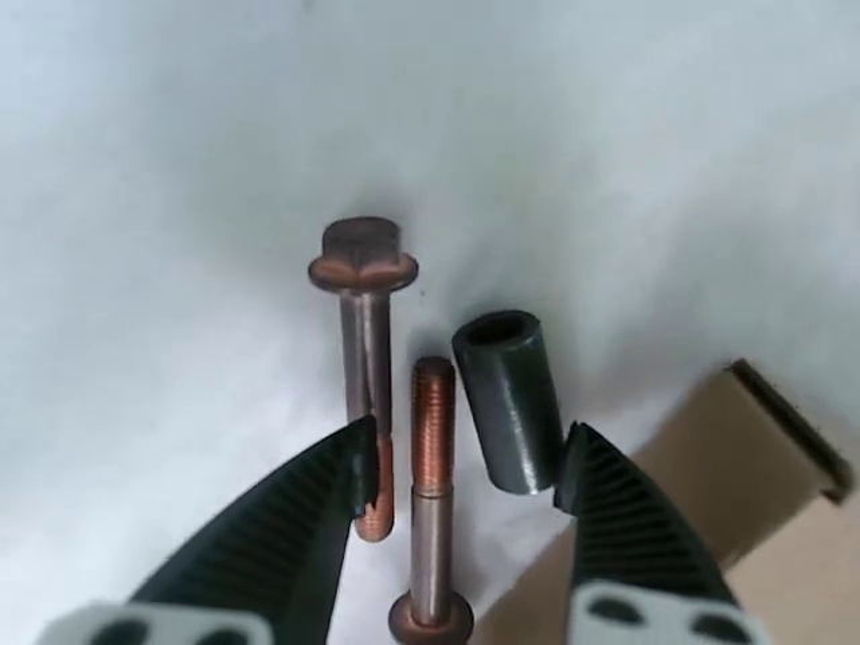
<question>camera frame is x right, y forward, z up. where is the copper bolt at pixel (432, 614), in centimeters?</question>
<answer>(-0.4, 16.3, -7.8)</answer>
<question>Where is the black tube located with respect to the camera? Answer as x, y, z in centimeters, with axes x right, y forward, z up.</question>
<answer>(1.1, 12.4, -0.6)</answer>
